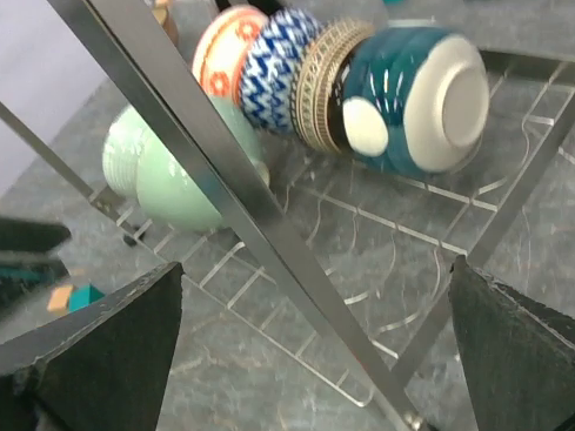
camera distance: the point at [216, 384] less than the point at [389, 58]?
Answer:
No.
How far from the camera would you say the point at [566, 381] is, in mm?
Answer:
75 millimetres.
Which is farther out, the point at [62, 200] or the point at [275, 343]?
Answer:
The point at [62, 200].
What depth does the camera see the point at [22, 403] at, in mm?
Answer:
71 millimetres.
Please report the distance between the lens and the point at [118, 301]. [mm]
Answer:
110 millimetres.
